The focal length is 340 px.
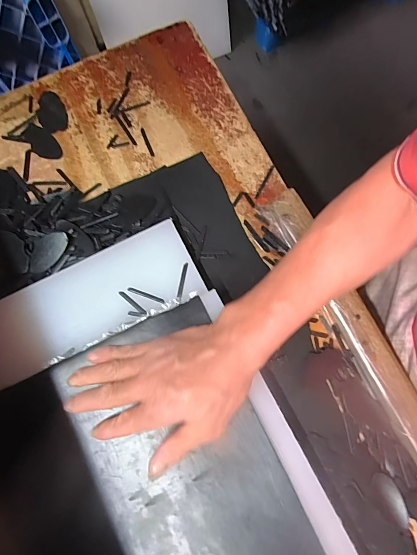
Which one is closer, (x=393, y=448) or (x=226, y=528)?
(x=226, y=528)

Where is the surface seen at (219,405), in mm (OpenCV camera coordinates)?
(9, 106, 277)

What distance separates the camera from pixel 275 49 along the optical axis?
144.3 cm

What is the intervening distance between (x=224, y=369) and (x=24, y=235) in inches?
10.58

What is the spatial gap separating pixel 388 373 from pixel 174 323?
22.5 centimetres

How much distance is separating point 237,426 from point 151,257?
0.192 metres

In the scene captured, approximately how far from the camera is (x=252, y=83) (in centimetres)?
158.0

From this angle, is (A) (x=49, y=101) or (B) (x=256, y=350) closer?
(B) (x=256, y=350)

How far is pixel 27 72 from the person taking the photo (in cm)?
125.8

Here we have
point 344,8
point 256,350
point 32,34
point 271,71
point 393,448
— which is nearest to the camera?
point 256,350

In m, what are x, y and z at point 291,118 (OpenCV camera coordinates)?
(0.418, -0.800, 1.718)

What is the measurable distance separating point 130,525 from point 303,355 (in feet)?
0.770

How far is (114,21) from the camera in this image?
139.7 centimetres

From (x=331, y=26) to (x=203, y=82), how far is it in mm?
1313

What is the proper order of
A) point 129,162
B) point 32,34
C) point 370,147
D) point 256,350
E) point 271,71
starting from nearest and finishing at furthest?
1. point 256,350
2. point 129,162
3. point 32,34
4. point 271,71
5. point 370,147

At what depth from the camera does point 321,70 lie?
1.569 m

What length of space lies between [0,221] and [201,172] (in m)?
0.242

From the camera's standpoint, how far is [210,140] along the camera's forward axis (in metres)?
0.426

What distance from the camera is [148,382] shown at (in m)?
0.287

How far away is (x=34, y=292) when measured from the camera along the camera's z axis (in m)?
0.362

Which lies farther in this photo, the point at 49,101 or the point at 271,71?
the point at 271,71

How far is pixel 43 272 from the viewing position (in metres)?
0.371

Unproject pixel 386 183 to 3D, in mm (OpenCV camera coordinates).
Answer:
(153, -81, 293)
